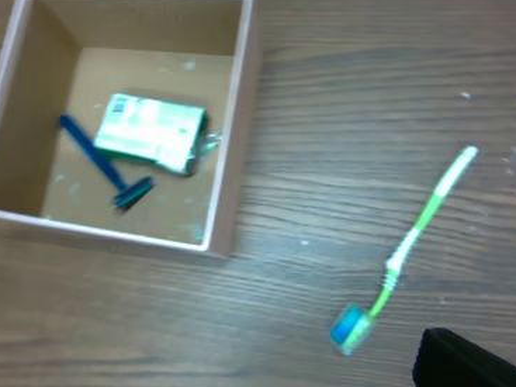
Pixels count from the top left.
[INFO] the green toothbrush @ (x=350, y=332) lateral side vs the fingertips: Right
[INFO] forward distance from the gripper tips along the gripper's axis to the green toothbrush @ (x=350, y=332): 198 mm
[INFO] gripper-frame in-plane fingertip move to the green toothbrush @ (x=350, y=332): 120 mm to the right / 173 mm down
